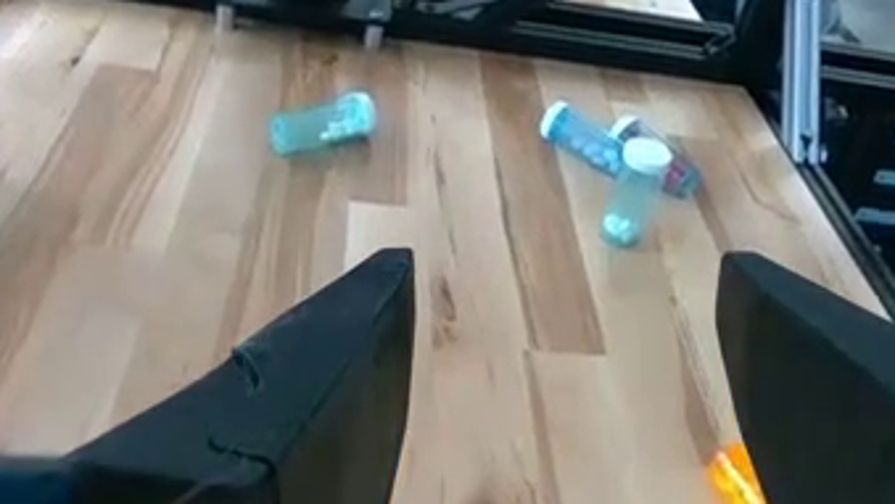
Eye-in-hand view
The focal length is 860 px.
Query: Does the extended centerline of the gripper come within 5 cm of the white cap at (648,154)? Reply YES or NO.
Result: NO
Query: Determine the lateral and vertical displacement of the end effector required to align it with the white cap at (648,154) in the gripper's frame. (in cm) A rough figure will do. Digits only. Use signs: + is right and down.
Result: 7, 11
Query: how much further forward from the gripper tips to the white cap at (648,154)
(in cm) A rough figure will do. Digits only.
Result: 35
